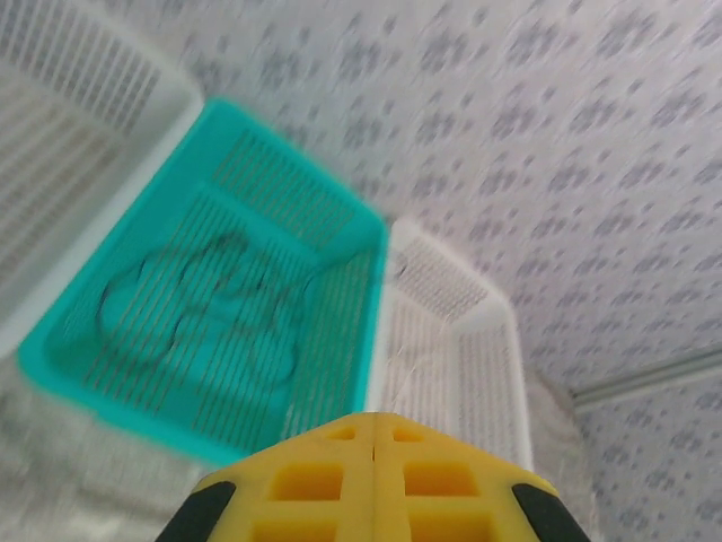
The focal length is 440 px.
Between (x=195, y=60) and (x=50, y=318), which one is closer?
(x=50, y=318)

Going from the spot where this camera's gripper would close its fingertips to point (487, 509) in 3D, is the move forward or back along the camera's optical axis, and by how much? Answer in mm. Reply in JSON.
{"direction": "back", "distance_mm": 35}

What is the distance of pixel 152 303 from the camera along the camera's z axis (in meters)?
0.428

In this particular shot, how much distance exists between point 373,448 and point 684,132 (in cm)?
58.6

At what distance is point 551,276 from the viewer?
2.301ft

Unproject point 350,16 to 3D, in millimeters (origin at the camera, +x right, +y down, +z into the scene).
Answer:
(-16, -249, 429)

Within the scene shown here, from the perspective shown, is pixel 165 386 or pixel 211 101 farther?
pixel 211 101

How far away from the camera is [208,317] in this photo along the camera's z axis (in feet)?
1.512

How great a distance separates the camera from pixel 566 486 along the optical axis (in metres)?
0.769

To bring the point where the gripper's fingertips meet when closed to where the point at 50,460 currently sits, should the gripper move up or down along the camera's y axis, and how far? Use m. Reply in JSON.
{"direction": "down", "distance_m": 0.106}

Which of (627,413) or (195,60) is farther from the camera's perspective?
(627,413)

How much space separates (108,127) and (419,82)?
1.115ft

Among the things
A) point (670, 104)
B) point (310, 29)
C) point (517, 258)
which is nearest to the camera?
point (310, 29)

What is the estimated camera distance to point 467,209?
23.96 inches

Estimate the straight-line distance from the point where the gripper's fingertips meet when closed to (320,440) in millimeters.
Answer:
19

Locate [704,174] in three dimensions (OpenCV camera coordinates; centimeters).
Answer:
(41.5, -11.9, 53.7)

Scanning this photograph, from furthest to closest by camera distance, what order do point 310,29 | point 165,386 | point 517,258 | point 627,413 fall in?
point 627,413 > point 517,258 > point 310,29 > point 165,386

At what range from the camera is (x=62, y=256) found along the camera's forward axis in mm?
297

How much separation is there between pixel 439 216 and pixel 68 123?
0.451 meters

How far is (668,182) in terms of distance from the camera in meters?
0.549

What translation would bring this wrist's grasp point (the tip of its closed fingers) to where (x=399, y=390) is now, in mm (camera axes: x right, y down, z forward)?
(44, 124, 504)

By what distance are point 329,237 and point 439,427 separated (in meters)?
0.302

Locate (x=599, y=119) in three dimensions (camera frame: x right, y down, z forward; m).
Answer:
(0.261, -0.171, 0.492)

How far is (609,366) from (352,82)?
2.550 feet

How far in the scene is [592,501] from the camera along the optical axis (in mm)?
805

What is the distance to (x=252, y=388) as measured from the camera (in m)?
0.457

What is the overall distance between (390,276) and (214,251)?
20.6 cm
